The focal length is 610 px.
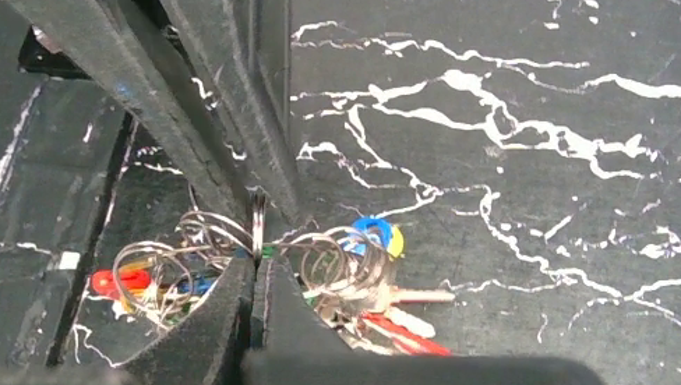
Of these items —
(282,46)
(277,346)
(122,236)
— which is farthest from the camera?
(122,236)

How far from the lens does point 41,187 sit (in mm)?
338

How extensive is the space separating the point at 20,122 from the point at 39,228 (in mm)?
73

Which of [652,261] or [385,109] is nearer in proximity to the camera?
[652,261]

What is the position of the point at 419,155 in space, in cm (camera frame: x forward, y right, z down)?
(33.2, 4.2, -2.0)

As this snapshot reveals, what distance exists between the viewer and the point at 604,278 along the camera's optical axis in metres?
0.30

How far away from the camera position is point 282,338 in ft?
0.29

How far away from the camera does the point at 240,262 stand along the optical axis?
0.13 metres

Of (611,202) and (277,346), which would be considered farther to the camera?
(611,202)

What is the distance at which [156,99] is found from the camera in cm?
13.1

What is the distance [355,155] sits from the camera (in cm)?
33.4

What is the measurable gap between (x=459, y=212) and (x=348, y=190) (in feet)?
0.19

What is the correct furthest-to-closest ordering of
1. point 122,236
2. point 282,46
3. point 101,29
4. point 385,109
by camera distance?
point 385,109 > point 122,236 > point 282,46 > point 101,29

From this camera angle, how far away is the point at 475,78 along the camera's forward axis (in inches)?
13.73

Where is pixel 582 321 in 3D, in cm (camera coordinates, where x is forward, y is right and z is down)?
(29.4, 11.3, 6.1)

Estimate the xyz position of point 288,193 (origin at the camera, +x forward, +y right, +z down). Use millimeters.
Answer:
(145, -13, 0)

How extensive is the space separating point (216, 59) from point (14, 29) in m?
0.33

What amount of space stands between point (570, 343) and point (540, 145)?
104 millimetres

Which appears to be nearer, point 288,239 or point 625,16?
point 288,239

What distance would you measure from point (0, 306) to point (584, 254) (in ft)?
1.00

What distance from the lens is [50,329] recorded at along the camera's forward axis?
0.31m

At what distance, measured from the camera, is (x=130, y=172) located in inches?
13.31

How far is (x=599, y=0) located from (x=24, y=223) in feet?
1.17
